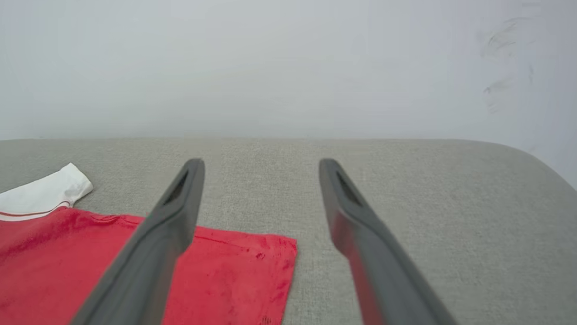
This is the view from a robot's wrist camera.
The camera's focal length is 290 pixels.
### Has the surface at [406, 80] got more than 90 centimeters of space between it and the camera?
No

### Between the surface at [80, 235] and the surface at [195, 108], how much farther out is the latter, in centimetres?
34.6

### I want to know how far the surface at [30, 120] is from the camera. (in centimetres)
70.9

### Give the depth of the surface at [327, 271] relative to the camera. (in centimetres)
26.8

